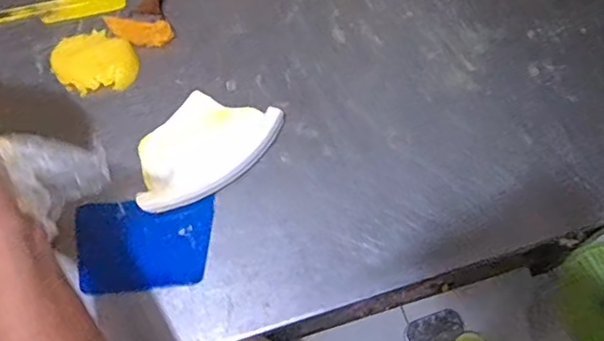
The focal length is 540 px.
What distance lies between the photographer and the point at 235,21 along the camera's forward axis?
663 millimetres

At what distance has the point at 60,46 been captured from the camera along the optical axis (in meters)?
0.634

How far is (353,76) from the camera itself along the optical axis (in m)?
0.619

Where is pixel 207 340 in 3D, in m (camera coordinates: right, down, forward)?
(-0.084, 0.152, 0.493)

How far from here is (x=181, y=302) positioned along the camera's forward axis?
0.507 metres

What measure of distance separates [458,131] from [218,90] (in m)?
0.269

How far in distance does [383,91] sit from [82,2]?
1.238 feet

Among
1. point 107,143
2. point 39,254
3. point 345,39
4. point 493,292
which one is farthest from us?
point 493,292

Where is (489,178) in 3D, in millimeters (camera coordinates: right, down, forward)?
(195, 8, 558)

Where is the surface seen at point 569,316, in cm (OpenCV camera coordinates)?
(62.9, 34.1, 125.7)

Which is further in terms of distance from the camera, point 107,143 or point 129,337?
point 107,143

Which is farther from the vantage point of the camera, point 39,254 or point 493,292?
point 493,292

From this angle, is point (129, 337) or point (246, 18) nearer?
point (129, 337)

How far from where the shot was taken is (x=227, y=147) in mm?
572

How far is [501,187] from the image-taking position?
1.817 feet

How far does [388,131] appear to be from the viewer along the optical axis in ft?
1.924

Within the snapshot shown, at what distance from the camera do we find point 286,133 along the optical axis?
583 millimetres

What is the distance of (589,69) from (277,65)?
36.0cm

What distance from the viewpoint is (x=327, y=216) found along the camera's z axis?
547 millimetres

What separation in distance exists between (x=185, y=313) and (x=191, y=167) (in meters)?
0.145

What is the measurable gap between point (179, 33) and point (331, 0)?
0.622 ft

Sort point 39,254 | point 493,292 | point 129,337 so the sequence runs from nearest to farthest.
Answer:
point 39,254, point 129,337, point 493,292

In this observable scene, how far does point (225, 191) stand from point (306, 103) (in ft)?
0.445
